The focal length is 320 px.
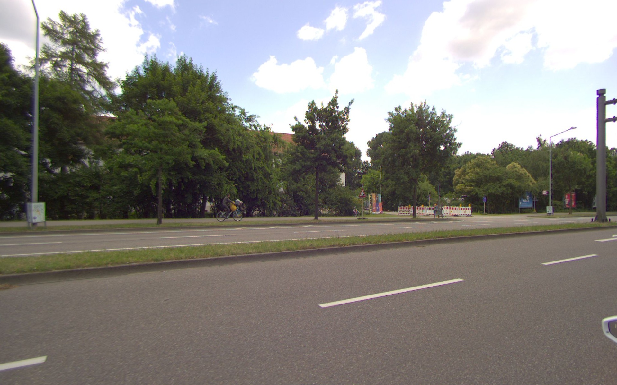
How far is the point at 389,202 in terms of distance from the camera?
59.4 meters

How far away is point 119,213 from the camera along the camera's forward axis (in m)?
23.4

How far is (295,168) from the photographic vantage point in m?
21.4

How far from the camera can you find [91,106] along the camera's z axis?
2701 cm

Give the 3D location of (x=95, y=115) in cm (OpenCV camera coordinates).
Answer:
(-2022, -717, 2973)

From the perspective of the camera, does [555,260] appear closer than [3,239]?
Yes

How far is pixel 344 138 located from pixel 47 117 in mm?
19332

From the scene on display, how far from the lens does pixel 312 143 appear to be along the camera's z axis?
2353 cm

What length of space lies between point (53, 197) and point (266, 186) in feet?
50.7

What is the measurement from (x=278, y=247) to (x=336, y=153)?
16930 mm

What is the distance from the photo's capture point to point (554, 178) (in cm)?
4394

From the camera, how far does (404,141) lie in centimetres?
2572

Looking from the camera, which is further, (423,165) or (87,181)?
(423,165)

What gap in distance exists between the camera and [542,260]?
7.49 meters

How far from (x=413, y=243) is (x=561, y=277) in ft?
12.6

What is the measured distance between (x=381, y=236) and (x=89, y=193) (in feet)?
74.3

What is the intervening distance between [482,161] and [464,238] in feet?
154

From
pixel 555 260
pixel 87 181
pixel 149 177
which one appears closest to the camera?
pixel 555 260

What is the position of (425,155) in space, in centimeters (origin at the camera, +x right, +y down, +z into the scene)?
(948, -313, 2606)

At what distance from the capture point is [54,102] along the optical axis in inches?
809

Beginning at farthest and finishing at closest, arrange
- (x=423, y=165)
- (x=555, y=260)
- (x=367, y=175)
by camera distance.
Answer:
1. (x=367, y=175)
2. (x=423, y=165)
3. (x=555, y=260)

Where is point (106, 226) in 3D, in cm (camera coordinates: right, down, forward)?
(-958, 145, 1481)

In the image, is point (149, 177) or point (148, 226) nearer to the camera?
point (148, 226)
